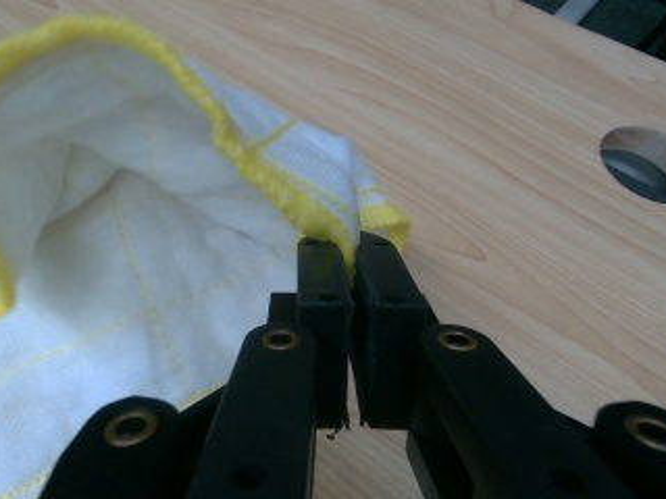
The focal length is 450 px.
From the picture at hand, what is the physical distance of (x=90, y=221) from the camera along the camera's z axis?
0.570ft

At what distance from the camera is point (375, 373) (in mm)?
79

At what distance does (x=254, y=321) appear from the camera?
0.543ft

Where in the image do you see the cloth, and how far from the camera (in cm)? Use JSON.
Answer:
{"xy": [86, 281], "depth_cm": 16.4}

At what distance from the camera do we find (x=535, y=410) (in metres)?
0.058

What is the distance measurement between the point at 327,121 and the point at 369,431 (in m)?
0.147

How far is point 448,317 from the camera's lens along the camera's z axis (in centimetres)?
18.2

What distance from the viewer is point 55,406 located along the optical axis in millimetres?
135

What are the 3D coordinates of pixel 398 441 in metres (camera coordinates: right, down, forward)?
(0.022, 0.066, 0.156)

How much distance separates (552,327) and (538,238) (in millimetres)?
42

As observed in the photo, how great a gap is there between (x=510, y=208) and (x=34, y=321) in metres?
0.202

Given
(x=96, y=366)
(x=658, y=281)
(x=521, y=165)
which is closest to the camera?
(x=96, y=366)

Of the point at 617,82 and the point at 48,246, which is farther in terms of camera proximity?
the point at 617,82

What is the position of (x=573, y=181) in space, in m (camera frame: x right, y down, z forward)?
(0.114, -0.032, 0.225)

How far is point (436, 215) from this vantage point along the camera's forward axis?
206 mm

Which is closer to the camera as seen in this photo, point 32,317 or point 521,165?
point 32,317

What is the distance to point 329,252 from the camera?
0.098 meters

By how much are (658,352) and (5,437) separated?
23.0cm
